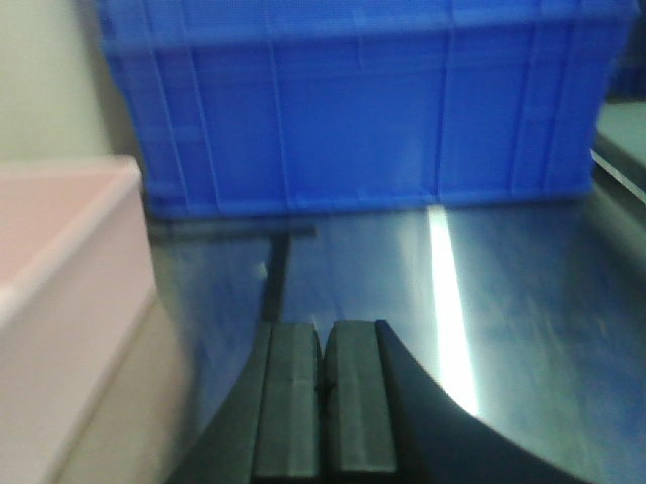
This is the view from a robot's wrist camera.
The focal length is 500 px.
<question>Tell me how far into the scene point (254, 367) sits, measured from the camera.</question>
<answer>Point (254, 367) sits 9.3 cm from the camera.</answer>
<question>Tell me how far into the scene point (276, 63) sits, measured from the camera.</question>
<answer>Point (276, 63) sits 39.8 cm from the camera.</answer>
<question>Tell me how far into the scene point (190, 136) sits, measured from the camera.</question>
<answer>Point (190, 136) sits 43.5 cm from the camera.</answer>
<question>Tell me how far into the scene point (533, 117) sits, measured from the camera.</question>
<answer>Point (533, 117) sits 40.9 cm from the camera.</answer>
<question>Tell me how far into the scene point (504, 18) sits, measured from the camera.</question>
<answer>Point (504, 18) sits 36.9 cm from the camera.</answer>
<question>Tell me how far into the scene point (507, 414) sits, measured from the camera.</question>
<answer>Point (507, 414) sits 24.9 cm from the camera.</answer>
